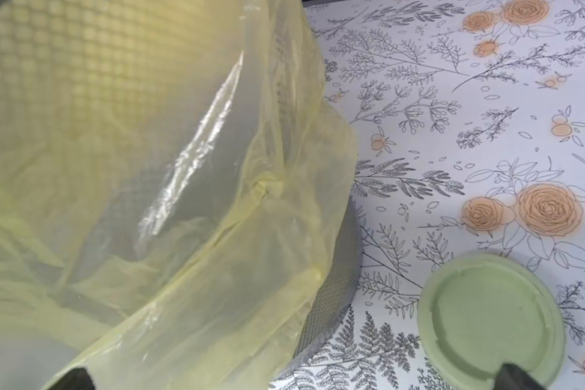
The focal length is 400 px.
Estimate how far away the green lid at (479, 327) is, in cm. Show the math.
Physical size ≈ 8.0 cm
Edge pixels: (420, 345), (556, 305)
Size in the image = sqrt((556 - 420)^2 + (345 - 305)^2) = 142 px
Depth = focal length * physical size / size in the image = 400 * 8.0 / 142 = 22.5 cm
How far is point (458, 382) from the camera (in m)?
0.230
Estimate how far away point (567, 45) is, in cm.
34.9
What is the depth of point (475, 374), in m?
0.230
